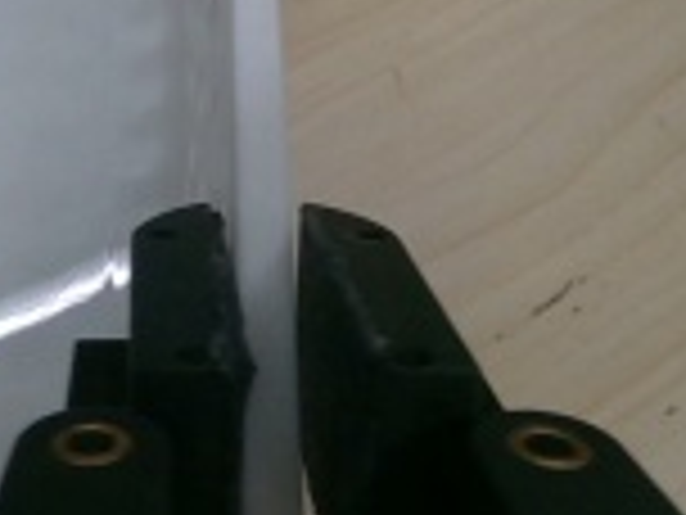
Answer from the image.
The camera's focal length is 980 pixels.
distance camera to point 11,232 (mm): 174
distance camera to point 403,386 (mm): 75
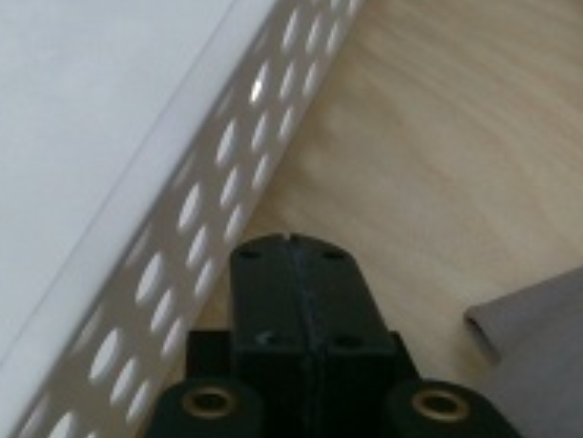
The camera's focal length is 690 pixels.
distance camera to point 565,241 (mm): 162
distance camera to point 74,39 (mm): 195
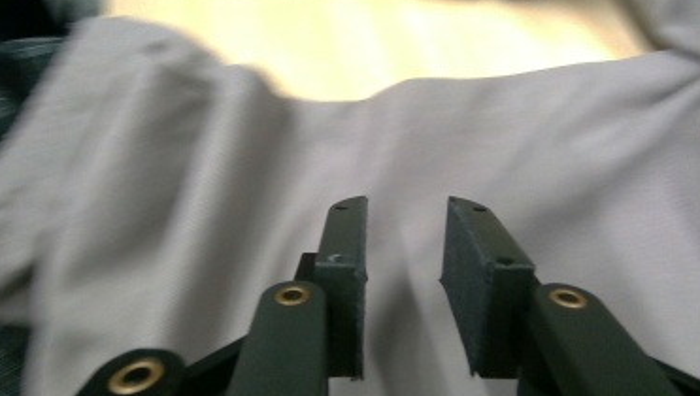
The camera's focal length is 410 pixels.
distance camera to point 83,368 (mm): 126
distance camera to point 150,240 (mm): 166
